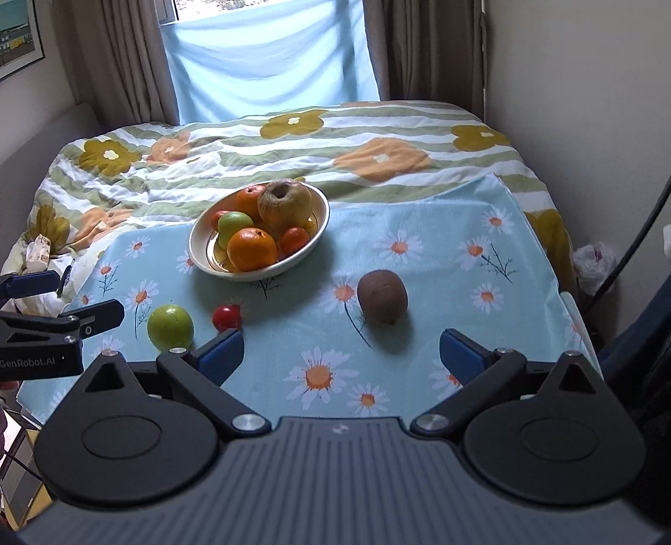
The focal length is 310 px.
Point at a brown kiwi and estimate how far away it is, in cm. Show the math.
Location: (382, 303)
Opposite edges: (373, 270), (392, 325)
Size in the image = √((392 - 373)² + (325 - 270)²) = 58 px
Real size ≈ 5.9 cm
Depth = focal length × real size / size in the image = 310 × 5.9 / 58 = 31.5 cm
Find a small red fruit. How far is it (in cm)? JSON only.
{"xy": [227, 317], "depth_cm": 31.2}
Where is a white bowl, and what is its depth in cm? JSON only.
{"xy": [321, 218], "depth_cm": 41.6}
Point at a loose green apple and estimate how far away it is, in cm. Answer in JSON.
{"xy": [171, 327], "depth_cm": 28.5}
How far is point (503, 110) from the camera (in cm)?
112.0
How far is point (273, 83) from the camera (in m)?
1.456
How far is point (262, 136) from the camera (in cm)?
112.8
